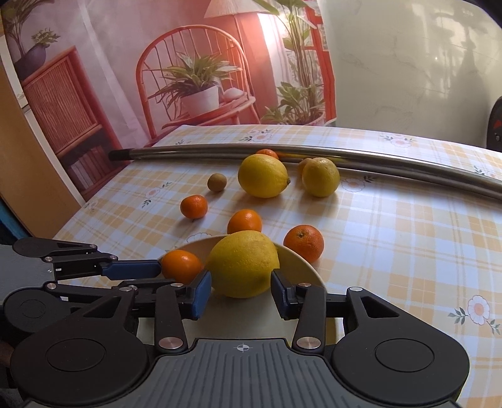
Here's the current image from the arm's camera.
Is the breadth of the orange located at [304, 240] smaller than 5 centimetres? -> yes
closer one? the large yellow lemon located at [241, 262] / the long steel tube -> the large yellow lemon
